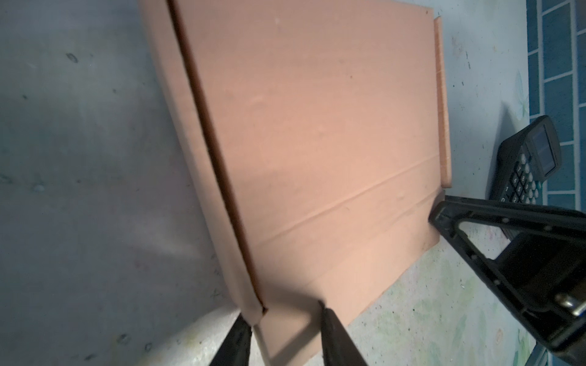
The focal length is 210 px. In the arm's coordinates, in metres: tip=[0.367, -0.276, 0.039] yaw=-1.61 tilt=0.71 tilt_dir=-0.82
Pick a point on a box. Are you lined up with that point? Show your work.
Box: at (304, 89)
Where the gripper would land if it went straight down: (283, 319)
Error right in the picture: about -0.002 m
Error up in the picture: about 0.089 m
Picture right, in the arm's axes = (cos(yaw), sin(yaw)) = (cos(-1.61), sin(-1.61)) = (-0.039, -0.999)
Picture up, in the arm's axes = (-sin(yaw), cos(yaw)) = (0.999, -0.039)
Move = error right * picture right + error up * picture up = -0.002 * (-0.039, -0.999) + 0.089 * (0.999, -0.039) = (0.089, -0.001) m
Goal = tip + move = (0.367, -0.276) + (0.089, -0.001) = (0.456, -0.277) m
Distance to move = sqrt(0.089^2 + (-0.001)^2) = 0.089 m
Lined up (within 0.02 m)? 0.089 >= 0.02, so no
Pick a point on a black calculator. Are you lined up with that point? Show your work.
Black calculator: at (529, 153)
Where the gripper would land if it went straight down: (283, 319)
Error right in the picture: about 0.417 m
Error up in the picture: about 0.119 m
Picture right, in the arm's axes = (cos(yaw), sin(yaw)) = (cos(-1.61), sin(-1.61)) = (-0.039, -0.999)
Picture up, in the arm's axes = (-sin(yaw), cos(yaw)) = (0.999, -0.039)
Move = error right * picture right + error up * picture up = 0.417 * (-0.039, -0.999) + 0.119 * (0.999, -0.039) = (0.103, -0.421) m
Goal = tip + move = (0.367, -0.276) + (0.103, -0.421) = (0.470, -0.697) m
Distance to move = sqrt(0.103^2 + (-0.421)^2) = 0.433 m
Lined up (within 0.02 m)? 0.433 >= 0.02, so no
